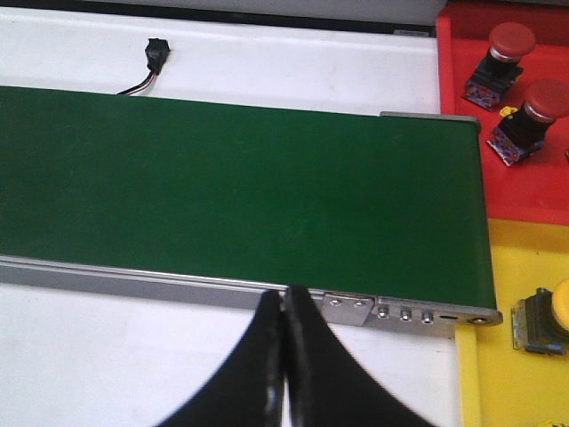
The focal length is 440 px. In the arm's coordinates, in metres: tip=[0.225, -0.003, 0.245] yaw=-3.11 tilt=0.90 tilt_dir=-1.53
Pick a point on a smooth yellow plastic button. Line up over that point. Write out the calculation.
Smooth yellow plastic button: at (560, 300)
Where the gripper would land: (299, 403)
Gap right in the image: about 0.164 m
Gap up in the image: about 0.056 m
Image right, in the arm's axes = (cos(yaw), sin(yaw)) = (cos(-3.11), sin(-3.11)) = (-1.000, -0.032)
Image up, in the arm's axes = (-sin(yaw), cos(yaw)) = (0.032, -1.000)
Move = gap right * image right + gap up * image up = 0.164 * (-1.000, -0.032) + 0.056 * (0.032, -1.000) = (-0.162, -0.061) m
Target = tip + move = (0.225, -0.003) + (-0.162, -0.061) = (0.063, -0.064) m
Length of the move = sqrt((-0.162)^2 + (-0.061)^2) = 0.173 m
Lined up before moving (within 0.02 m)? 0.173 >= 0.02, so no
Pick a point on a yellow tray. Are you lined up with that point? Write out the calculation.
Yellow tray: at (512, 387)
Where the gripper would land: (299, 403)
Gap right in the image: about 0.154 m
Gap up in the image: about 0.017 m
Image right, in the arm's axes = (cos(yaw), sin(yaw)) = (cos(-3.11), sin(-3.11)) = (-1.000, -0.032)
Image up, in the arm's axes = (-sin(yaw), cos(yaw)) = (0.032, -1.000)
Move = gap right * image right + gap up * image up = 0.154 * (-1.000, -0.032) + 0.017 * (0.032, -1.000) = (-0.153, -0.022) m
Target = tip + move = (0.225, -0.003) + (-0.153, -0.022) = (0.072, -0.025) m
Length of the move = sqrt((-0.153)^2 + (-0.022)^2) = 0.155 m
Lined up (within 0.02 m)? 0.155 >= 0.02, so no
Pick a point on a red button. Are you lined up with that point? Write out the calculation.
Red button: at (512, 39)
Where the gripper would land: (299, 403)
Gap right in the image: about 0.192 m
Gap up in the image: about 0.280 m
Image right, in the arm's axes = (cos(yaw), sin(yaw)) = (cos(-3.11), sin(-3.11)) = (-1.000, -0.032)
Image up, in the arm's axes = (-sin(yaw), cos(yaw)) = (0.032, -1.000)
Move = gap right * image right + gap up * image up = 0.192 * (-1.000, -0.032) + 0.280 * (0.032, -1.000) = (-0.183, -0.286) m
Target = tip + move = (0.225, -0.003) + (-0.183, -0.286) = (0.042, -0.289) m
Length of the move = sqrt((-0.183)^2 + (-0.286)^2) = 0.340 m
Lined up (within 0.02 m)? 0.340 >= 0.02, so no
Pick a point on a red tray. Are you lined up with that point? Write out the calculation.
Red tray: at (530, 190)
Where the gripper would land: (299, 403)
Gap right in the image: about 0.212 m
Gap up in the image: about 0.178 m
Image right, in the arm's axes = (cos(yaw), sin(yaw)) = (cos(-3.11), sin(-3.11)) = (-1.000, -0.032)
Image up, in the arm's axes = (-sin(yaw), cos(yaw)) = (0.032, -1.000)
Move = gap right * image right + gap up * image up = 0.212 * (-1.000, -0.032) + 0.178 * (0.032, -1.000) = (-0.206, -0.185) m
Target = tip + move = (0.225, -0.003) + (-0.206, -0.185) = (0.019, -0.188) m
Length of the move = sqrt((-0.206)^2 + (-0.185)^2) = 0.277 m
Lined up (within 0.02 m)? 0.277 >= 0.02, so no
